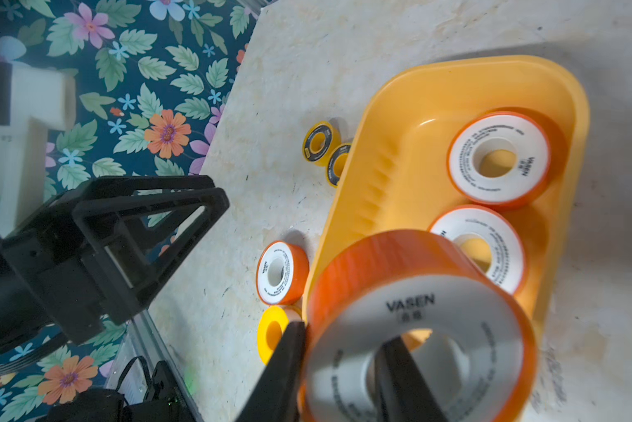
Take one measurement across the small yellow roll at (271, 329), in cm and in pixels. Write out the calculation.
Physical size ~ 5.6 cm
Edge pixels: (257, 348), (289, 307)
Size in the image = sqrt((289 - 257)**2 + (348 - 307)**2) = 52 px
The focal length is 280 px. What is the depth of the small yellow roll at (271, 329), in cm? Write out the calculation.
Depth = focal length * physical size / size in the image = 280 * 5.6 / 52 = 30.2 cm
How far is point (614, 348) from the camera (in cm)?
16.4
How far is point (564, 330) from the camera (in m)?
0.180
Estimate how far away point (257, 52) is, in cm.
64.5
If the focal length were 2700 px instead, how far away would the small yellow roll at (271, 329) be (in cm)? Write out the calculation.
Depth = focal length * physical size / size in the image = 2700 * 5.6 / 52 = 290.8 cm
